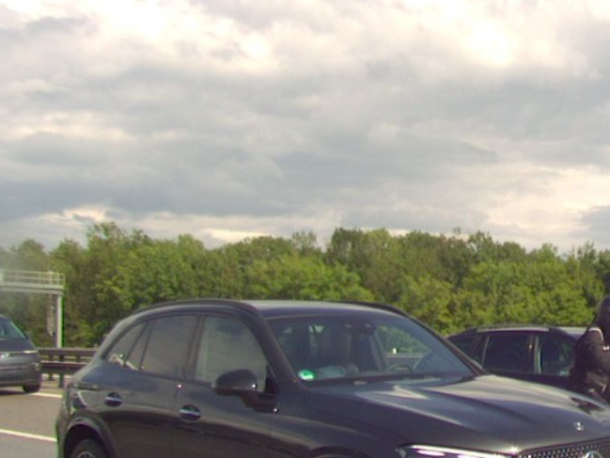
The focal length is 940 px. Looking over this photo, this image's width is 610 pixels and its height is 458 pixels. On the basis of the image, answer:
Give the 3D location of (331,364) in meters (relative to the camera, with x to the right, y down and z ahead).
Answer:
(0.22, 1.01, 7.24)

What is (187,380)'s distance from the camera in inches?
260

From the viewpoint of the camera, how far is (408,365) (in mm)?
6557

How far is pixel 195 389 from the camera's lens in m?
5.64

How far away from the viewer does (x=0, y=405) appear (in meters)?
21.4

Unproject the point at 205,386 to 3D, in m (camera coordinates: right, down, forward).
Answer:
(-0.54, 0.89, 5.61)

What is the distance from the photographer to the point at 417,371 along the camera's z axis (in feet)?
21.3

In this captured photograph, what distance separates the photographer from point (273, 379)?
667 centimetres

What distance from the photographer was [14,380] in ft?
79.0

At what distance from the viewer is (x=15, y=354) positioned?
24.4 m

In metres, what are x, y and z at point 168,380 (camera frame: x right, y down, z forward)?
(-0.86, 0.99, 6.56)

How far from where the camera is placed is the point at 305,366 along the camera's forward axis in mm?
7051
